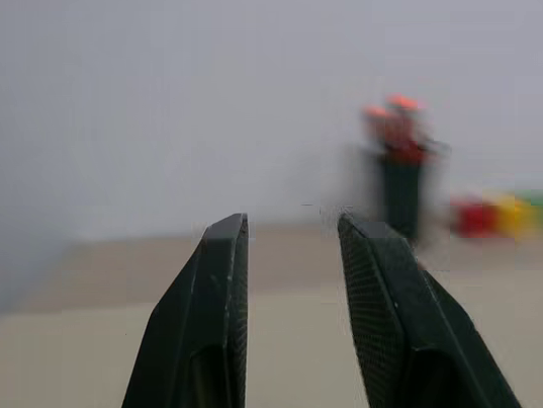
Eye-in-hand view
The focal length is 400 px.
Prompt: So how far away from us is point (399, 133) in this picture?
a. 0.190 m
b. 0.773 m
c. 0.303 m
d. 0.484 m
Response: d.

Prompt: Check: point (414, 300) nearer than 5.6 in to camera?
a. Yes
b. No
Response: a.

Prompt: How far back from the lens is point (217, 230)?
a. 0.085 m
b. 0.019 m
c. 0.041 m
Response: a.

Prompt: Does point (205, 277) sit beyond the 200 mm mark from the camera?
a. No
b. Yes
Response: a.

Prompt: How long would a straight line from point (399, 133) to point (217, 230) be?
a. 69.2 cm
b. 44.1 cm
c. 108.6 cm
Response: b.

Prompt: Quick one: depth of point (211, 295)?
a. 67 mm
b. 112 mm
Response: a.

